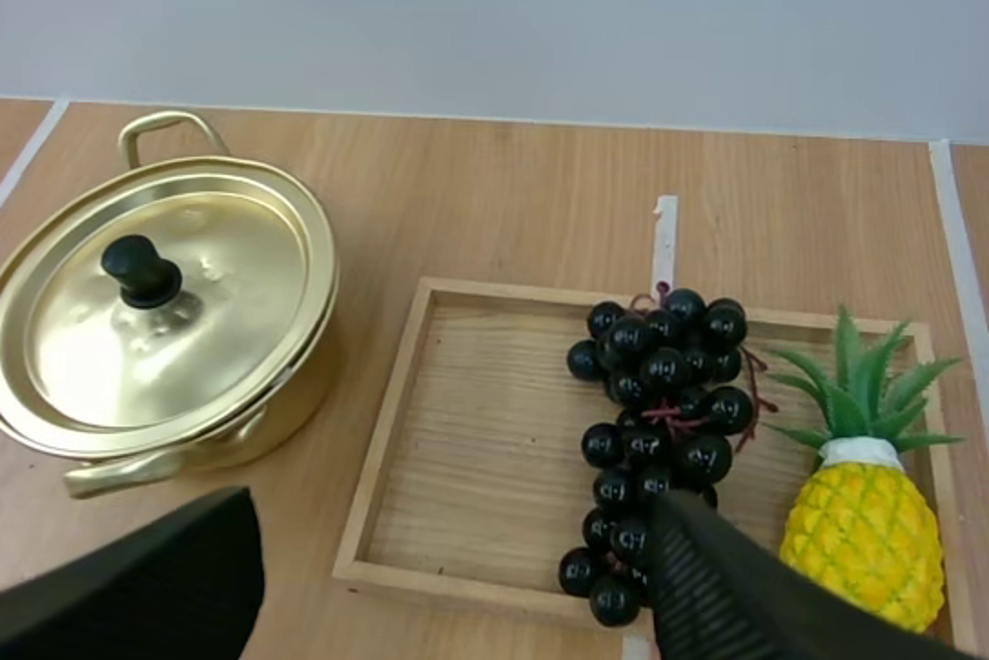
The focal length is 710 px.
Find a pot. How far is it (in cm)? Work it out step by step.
Location: (152, 338)
Edge pixels: (56, 454), (297, 181)
Size in the image = sqrt((297 - 56)**2 + (454 - 181)**2) = 364 px
Physical size ~ 16.3 cm
Depth = focal length * physical size / size in the image = 710 * 16.3 / 364 = 31.8 cm
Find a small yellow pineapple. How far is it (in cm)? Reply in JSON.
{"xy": [860, 529], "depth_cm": 25.8}
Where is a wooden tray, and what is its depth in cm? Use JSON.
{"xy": [470, 504], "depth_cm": 33.4}
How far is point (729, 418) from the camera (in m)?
0.293
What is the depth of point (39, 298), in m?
0.340
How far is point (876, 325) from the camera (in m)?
0.350
